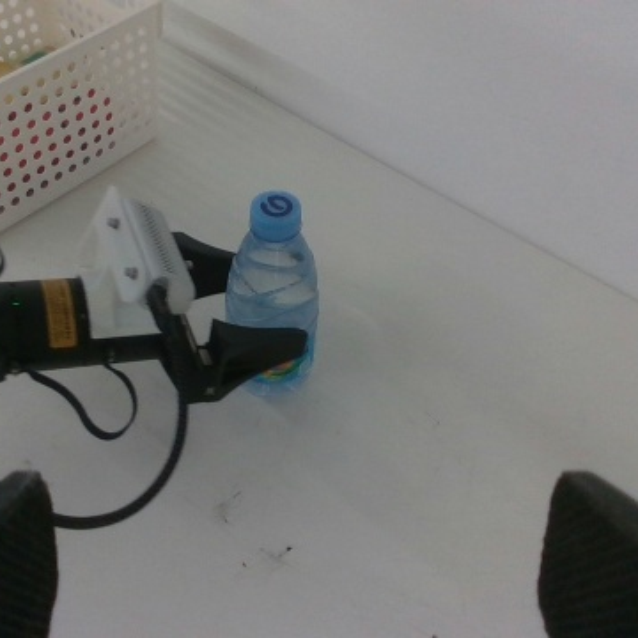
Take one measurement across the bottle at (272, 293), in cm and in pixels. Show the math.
Real span ≈ 5.9 cm
Edge pixels: (225, 293), (318, 293)
Span in the image = 318 - 225 = 93 px
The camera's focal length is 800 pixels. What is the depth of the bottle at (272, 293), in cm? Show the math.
Distance from the camera = focal length * real span / span in the image = 800 * 5.9 / 93 = 50.8 cm
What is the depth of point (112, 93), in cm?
68.2
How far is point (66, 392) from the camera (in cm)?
58.4
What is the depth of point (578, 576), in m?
0.106
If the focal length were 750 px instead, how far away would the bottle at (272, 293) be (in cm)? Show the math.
Distance from the camera = focal length * real span / span in the image = 750 * 5.9 / 93 = 47.6 cm
